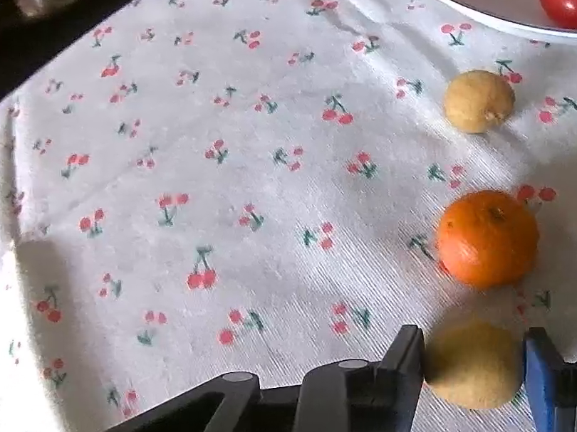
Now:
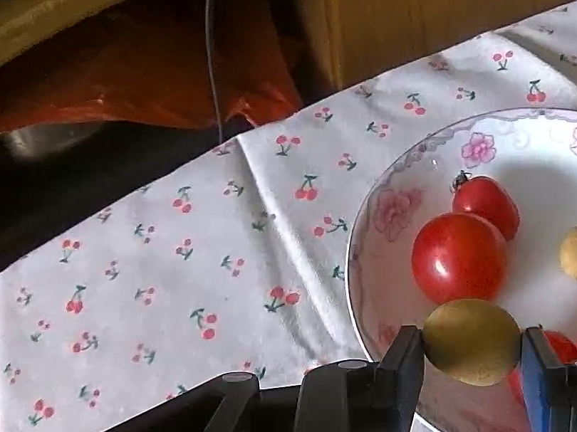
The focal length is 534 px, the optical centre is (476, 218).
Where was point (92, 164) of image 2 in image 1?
[106, 3]
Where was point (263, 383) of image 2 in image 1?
[312, 63]
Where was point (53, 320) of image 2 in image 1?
[86, 90]
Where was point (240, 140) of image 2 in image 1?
out of view
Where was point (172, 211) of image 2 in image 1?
out of view
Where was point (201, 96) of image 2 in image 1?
out of view
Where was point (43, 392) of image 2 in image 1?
[77, 147]
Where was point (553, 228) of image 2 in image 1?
out of view
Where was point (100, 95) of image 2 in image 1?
out of view
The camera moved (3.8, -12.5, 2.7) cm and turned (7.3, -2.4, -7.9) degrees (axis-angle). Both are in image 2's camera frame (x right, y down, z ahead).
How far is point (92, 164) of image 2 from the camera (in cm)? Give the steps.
Match in image 1: (106, 3)
Lens distortion: too large to triangulate
Depth by eye ≈ 32.9 cm
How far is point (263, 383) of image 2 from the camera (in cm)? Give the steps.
Match in image 1: (312, 63)
Lens distortion: too large to triangulate
Depth by eye ≈ 21.7 cm
